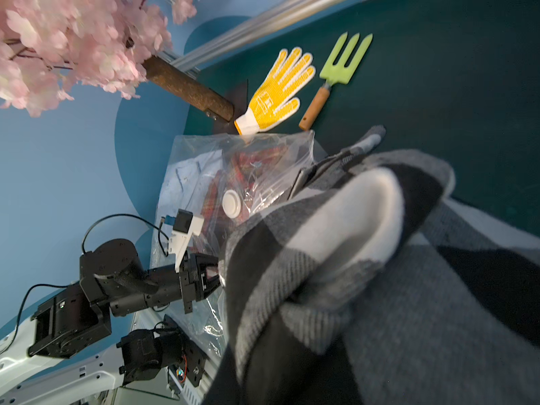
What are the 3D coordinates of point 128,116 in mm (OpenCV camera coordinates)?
(-465, -265, 708)

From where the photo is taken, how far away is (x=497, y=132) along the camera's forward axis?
0.289 meters

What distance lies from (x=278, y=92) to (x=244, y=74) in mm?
163

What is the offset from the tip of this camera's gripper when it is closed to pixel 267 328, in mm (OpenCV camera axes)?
(5, -17, -37)

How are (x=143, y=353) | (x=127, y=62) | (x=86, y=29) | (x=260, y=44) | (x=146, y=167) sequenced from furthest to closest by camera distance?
1. (x=146, y=167)
2. (x=260, y=44)
3. (x=143, y=353)
4. (x=127, y=62)
5. (x=86, y=29)

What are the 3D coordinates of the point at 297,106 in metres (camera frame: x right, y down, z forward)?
(0.058, -0.192, 0.484)

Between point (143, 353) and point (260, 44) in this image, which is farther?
point (260, 44)

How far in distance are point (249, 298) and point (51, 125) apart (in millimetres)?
811

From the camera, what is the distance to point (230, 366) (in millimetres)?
65

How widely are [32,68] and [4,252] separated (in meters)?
0.553

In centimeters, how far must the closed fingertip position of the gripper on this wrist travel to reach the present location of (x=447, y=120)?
36.5

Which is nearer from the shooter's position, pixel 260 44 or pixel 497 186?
pixel 497 186

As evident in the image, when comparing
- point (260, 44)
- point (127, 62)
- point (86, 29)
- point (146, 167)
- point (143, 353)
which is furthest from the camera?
point (146, 167)

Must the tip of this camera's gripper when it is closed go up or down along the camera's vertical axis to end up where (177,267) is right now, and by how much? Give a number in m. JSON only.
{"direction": "down", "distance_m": 0.051}

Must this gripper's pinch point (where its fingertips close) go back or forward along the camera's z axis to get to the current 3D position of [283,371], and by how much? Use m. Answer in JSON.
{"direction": "back", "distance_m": 0.041}

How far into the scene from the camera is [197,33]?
633 millimetres

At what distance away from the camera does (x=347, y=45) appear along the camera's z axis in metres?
0.433

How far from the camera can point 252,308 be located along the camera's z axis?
2.44 inches

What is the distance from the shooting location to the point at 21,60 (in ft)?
0.861

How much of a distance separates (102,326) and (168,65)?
0.472 meters

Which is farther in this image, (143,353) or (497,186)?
(143,353)

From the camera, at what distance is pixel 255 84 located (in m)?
0.585

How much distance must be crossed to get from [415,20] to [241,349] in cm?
49.4

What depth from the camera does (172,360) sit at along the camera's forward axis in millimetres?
548

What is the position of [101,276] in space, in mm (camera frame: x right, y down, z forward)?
(-222, 91, 287)

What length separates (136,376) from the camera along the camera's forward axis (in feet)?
1.559

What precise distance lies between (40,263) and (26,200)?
0.173 meters
